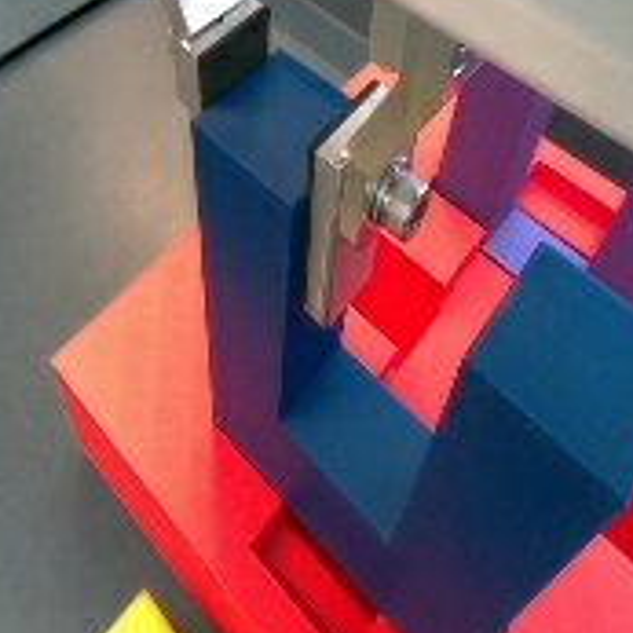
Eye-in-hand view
Prompt: What's the distance between point (536, 177) and point (228, 554)?
(1) 4.3 inches
(2) 15.7 inches
(3) 8.2 inches
Response: (3) 8.2 inches

Prompt: What's the distance between point (162, 188) and point (283, 188)?
(1) 8.8 inches
(2) 18.6 inches
(3) 39.1 inches
Response: (1) 8.8 inches

Prompt: What's the distance between point (407, 60) and point (481, 598)?
(1) 3.8 inches
(2) 2.3 inches
(3) 6.3 inches
(4) 10.5 inches
Response: (1) 3.8 inches

Prompt: From this vantage point, how far off is point (536, 177)?
(1) 11.7 inches
(2) 25.0 inches
Response: (1) 11.7 inches

Prompt: Point (228, 554) and point (100, 137): which of them is farther from the lens?
(1) point (100, 137)
(2) point (228, 554)
Response: (1) point (100, 137)

Prompt: What's the range from the camera to point (407, 60)?
(1) 4.6 inches
(2) 8.8 inches
Response: (1) 4.6 inches

Prompt: closer one? point (162, 188) / point (283, 188)
(1) point (162, 188)
(2) point (283, 188)
Response: (2) point (283, 188)

